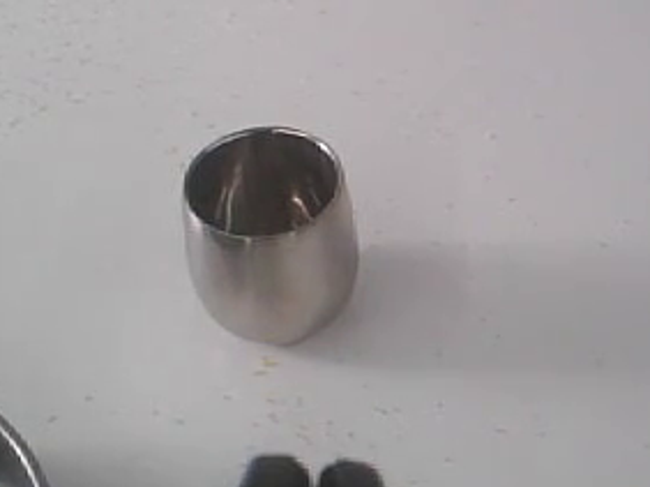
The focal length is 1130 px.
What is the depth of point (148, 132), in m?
0.612
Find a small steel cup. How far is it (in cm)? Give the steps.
Position in the image: (266, 204)
Endpoints: (253, 131), (287, 343)
Span in pixels = √((287 - 253)² + (343 - 131)²) = 215 px
Physical span ≈ 9.3 cm
Distance from the camera = focal length · physical span / span in pixels = 1130 · 9.3 / 215 = 48.9 cm
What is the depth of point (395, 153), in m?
0.583
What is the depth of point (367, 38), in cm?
65.5
